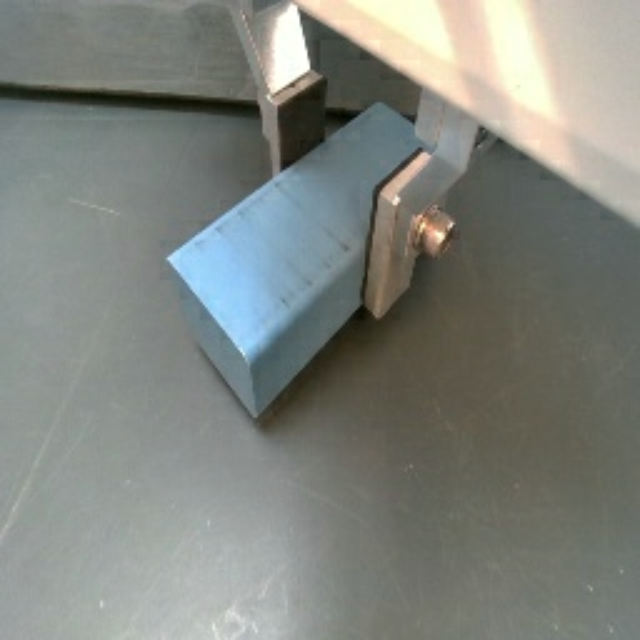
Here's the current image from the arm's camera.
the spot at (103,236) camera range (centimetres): 17.8
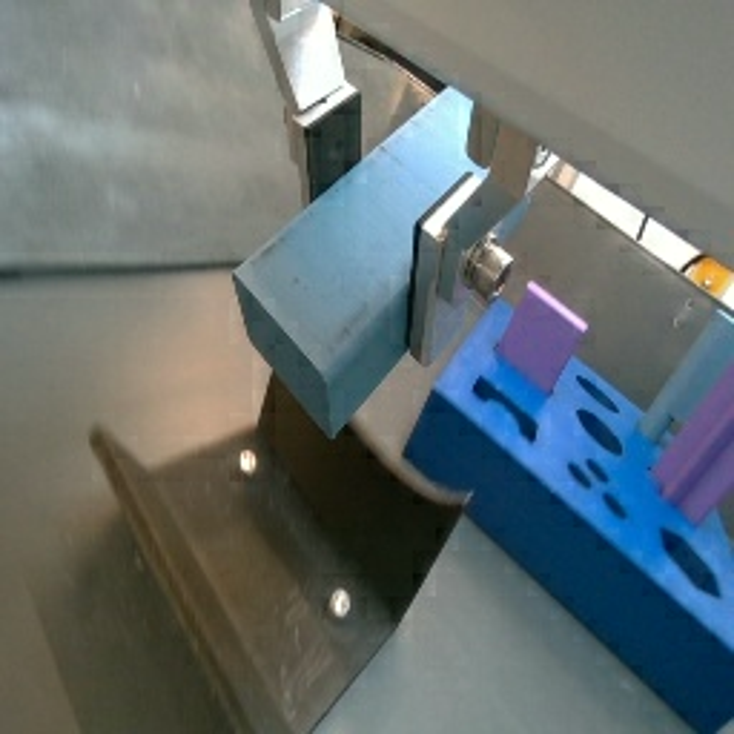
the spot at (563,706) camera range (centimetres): 24.5
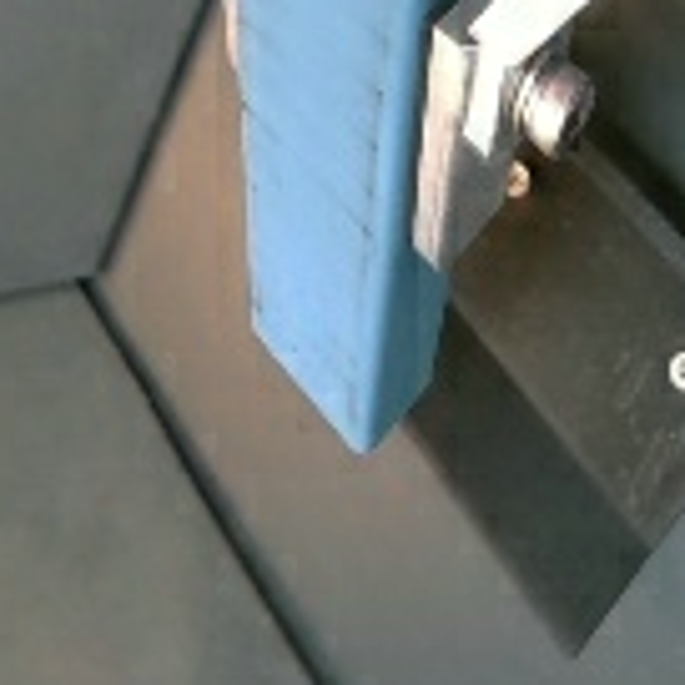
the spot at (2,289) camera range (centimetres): 43.1
